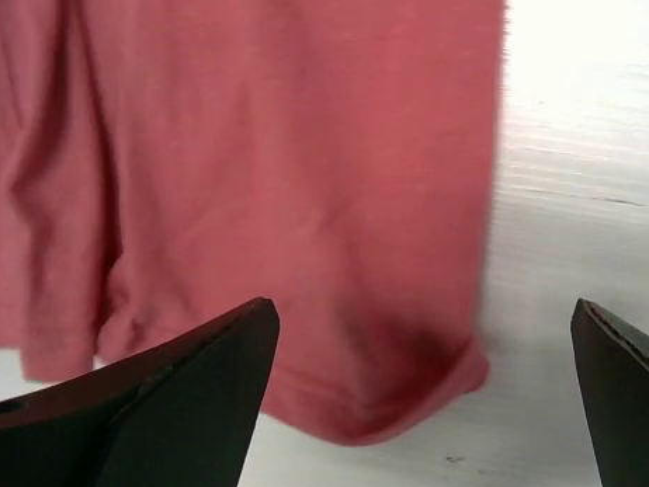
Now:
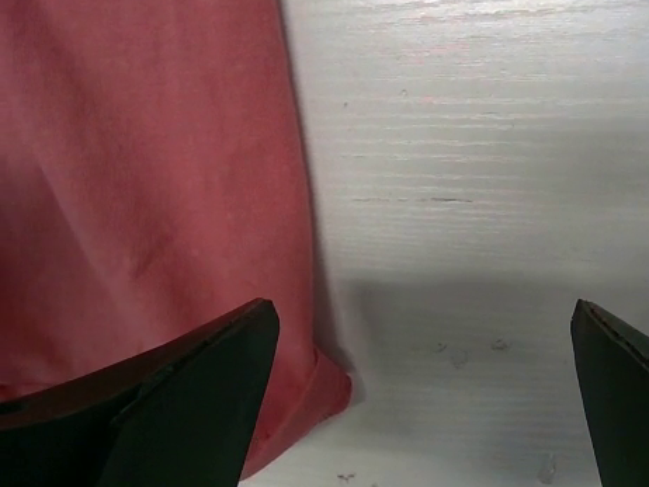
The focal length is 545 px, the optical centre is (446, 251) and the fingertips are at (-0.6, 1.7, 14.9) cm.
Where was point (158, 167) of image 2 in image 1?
[362, 133]
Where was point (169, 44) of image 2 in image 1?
[402, 24]
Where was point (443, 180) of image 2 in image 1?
[616, 183]
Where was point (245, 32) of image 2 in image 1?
[480, 25]
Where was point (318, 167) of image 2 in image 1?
[503, 156]
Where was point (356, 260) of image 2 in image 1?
[519, 247]
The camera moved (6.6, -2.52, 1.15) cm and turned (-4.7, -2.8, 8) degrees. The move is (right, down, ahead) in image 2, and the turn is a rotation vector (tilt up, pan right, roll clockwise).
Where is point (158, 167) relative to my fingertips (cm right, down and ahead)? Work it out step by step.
In image 1: (362, 133)
Lens distortion: small
Without the rotation = (362, 133) rotated by (4.7, 2.8, -8) degrees = (369, 98)
Shift in x = 369 - 158 = 211 px
Pixels from centre = 369 - 446 = -77 px
Depth = (focal length · move right - pixels from centre · move ahead) / shift = (545 · 6.6 - (-77) · 1.15) / 211 = (3597 - (-88.55)) / 211 = 3685.55 / 211 = 17.5 cm
Right of the camera ≈ -9.4 cm
Down from the camera ≈ -2.7 cm
Offset = (right, down, depth) - fingertips = (-9.4, -2.7, 17.5) - (-0.6, 1.7, 14.9) = (-8.8, -4.4, 2.6) cm
Would the fingertips close on that exact spot? no
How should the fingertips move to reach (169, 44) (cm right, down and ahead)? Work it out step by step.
In image 1: (402, 24)
Lens distortion: small
Without the rotation = (402, 24) rotated by (4.7, 2.8, -8) degrees = (392, -22)
Shift in x = 392 - 169 = 223 px
Pixels from centre = 392 - 446 = -54 px
Depth = (focal length · move right - pixels from centre · move ahead) / shift = (545 · 6.6 - (-54) · 1.15) / 223 = (3597 - (-62.1)) / 223 = 3659.1 / 223 = 16.4 cm
Right of the camera ≈ -8.5 cm
Down from the camera ≈ -6.3 cm
Offset = (right, down, depth) - fingertips = (-8.5, -6.3, 16.4) - (-0.6, 1.7, 14.9) = (-7.9, -8.0, 1.5) cm
Would the fingertips close on that exact spot? no
